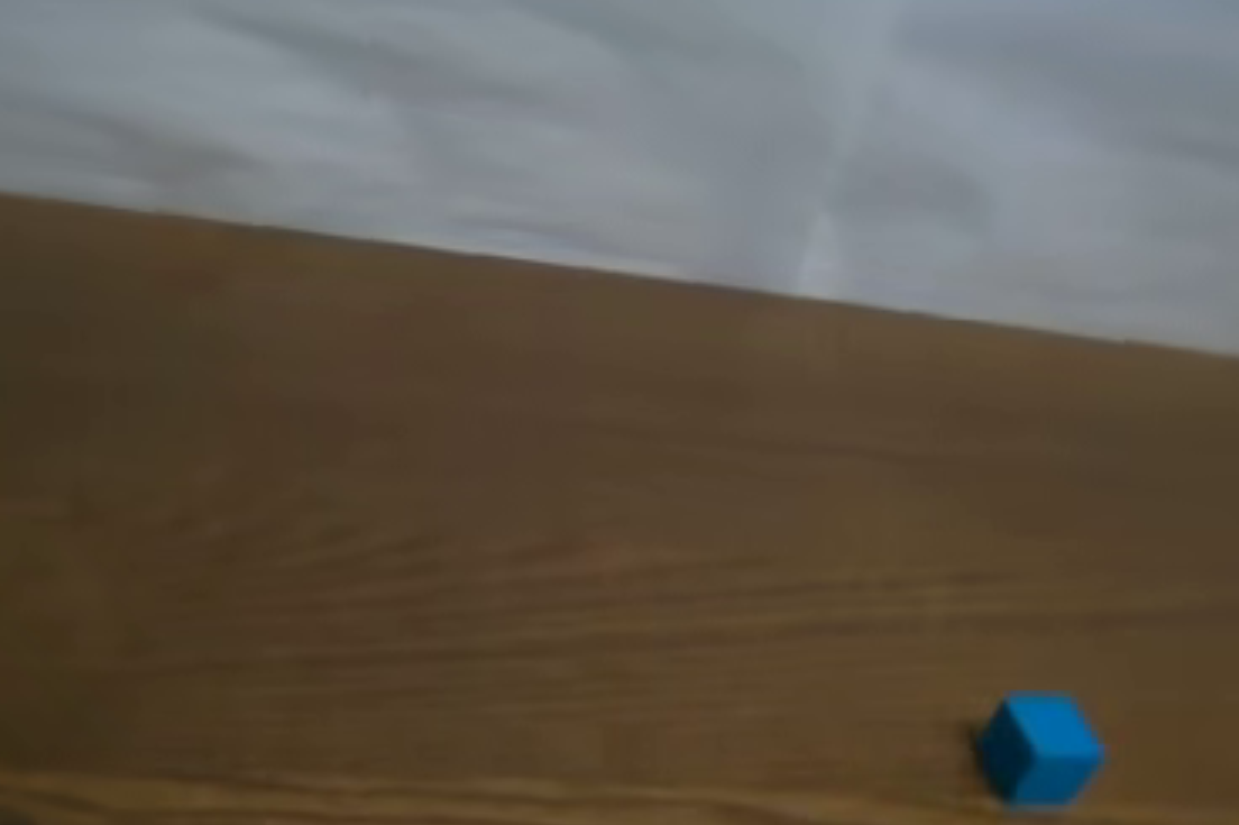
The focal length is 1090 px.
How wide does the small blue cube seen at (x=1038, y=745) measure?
37 mm

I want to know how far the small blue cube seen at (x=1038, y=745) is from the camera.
361 mm

